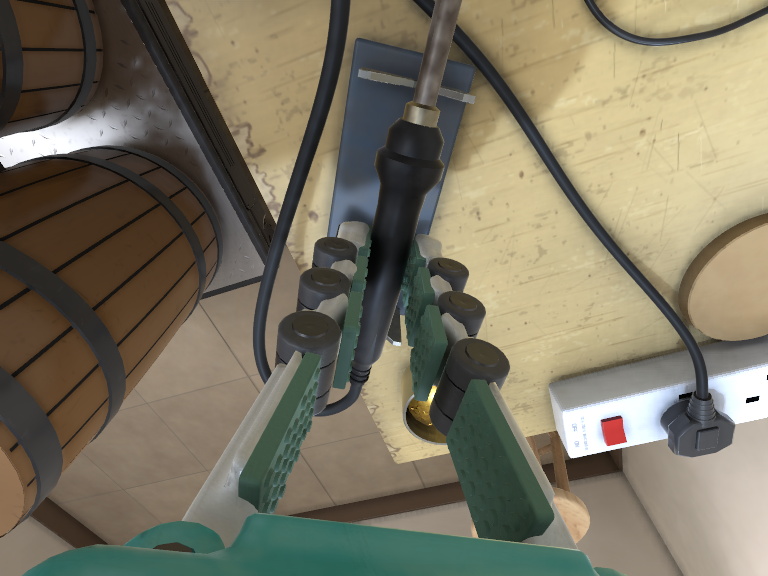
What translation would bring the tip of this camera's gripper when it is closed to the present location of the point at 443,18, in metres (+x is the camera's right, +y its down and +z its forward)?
(0.017, -0.075, -0.033)

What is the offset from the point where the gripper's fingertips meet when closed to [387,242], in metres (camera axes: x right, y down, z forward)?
(0.000, -0.012, -0.001)

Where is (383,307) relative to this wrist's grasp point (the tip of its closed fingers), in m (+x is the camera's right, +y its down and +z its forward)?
(-0.001, 0.014, 0.013)

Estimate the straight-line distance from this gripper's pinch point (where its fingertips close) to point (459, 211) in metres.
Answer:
0.102

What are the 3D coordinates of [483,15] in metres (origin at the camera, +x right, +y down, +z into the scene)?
(0.047, -0.129, 0.184)

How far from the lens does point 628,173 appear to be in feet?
0.726

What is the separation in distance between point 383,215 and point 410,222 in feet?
0.034

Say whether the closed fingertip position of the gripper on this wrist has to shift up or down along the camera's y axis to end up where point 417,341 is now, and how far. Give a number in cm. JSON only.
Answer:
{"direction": "down", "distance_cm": 2.2}

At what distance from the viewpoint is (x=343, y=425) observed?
56.50 inches

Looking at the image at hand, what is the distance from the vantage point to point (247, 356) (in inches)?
49.94

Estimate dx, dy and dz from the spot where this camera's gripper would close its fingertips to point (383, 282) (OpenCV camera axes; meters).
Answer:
(-0.001, 0.003, 0.007)

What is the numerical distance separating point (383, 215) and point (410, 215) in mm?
10

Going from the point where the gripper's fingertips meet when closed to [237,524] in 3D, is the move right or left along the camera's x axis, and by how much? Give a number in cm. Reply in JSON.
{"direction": "left", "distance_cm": 2.3}

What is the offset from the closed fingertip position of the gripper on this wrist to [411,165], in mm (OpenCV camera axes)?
(8, -35, -20)

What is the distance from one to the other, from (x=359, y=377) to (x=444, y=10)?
147mm

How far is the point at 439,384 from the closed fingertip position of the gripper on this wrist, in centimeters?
5.8

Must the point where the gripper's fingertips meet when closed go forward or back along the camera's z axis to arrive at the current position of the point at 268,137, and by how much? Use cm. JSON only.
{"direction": "forward", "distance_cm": 6.2}

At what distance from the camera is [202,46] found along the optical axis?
0.190m

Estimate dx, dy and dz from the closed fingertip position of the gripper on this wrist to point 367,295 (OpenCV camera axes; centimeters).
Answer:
(-0.8, 0.9, 1.2)

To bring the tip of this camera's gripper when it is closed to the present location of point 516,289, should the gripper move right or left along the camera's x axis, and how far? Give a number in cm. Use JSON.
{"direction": "right", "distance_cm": 8.7}
